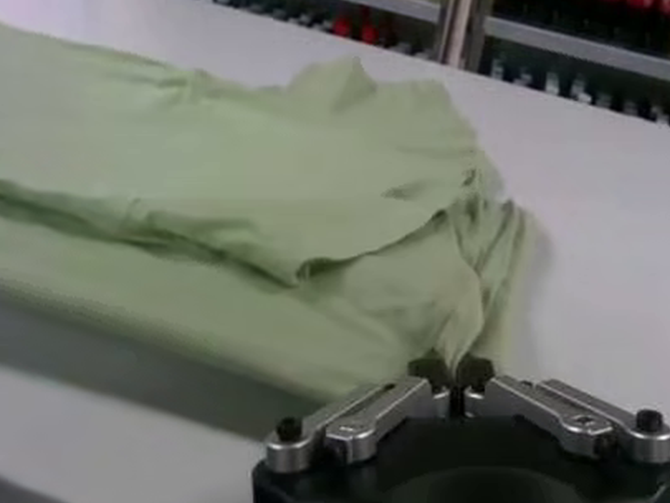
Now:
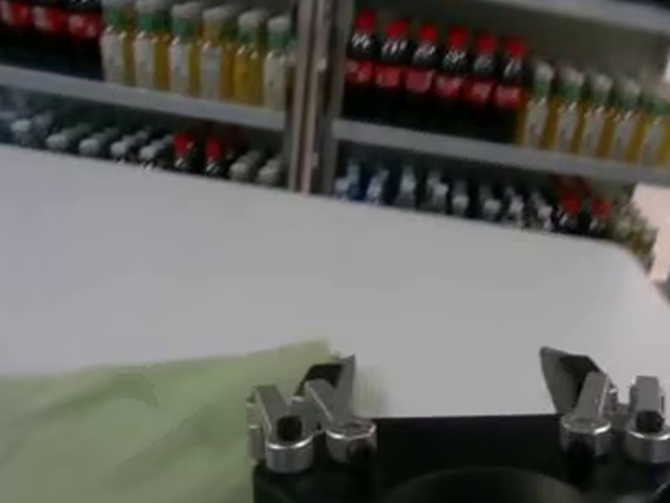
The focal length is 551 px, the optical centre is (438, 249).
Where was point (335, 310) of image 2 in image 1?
[494, 168]
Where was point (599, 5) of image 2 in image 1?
out of view
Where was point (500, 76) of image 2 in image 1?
out of view
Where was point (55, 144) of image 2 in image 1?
hidden
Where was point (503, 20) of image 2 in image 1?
out of view
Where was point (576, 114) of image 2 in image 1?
out of view
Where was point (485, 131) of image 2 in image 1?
[642, 40]
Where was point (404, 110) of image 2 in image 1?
[560, 10]
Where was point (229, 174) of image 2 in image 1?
hidden
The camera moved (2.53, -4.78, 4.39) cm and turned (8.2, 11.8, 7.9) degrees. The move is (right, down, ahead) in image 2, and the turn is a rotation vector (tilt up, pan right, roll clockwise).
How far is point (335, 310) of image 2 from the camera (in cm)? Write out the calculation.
Same point in image 1: (494, 168)
Lens distortion: small
Without the rotation = (494, 168) rotated by (-8.2, -11.8, -7.9) degrees = (374, 248)
Parallax in y = 248 - 310 = -62 px
Pixels from centre = 248 - 249 = -1 px
Depth = (focal length · move down - pixels from centre · move ahead) / parallax = (551 · (-4.78) - (-1) · 4.39) / (-62) = (-2633.78 - (-4.39)) / (-62) = -2629.39 / (-62) = 42.4 cm
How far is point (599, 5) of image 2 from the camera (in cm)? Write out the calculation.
Same point in image 1: out of view, so can't triangulate
Estimated depth ≈ 120.0 cm
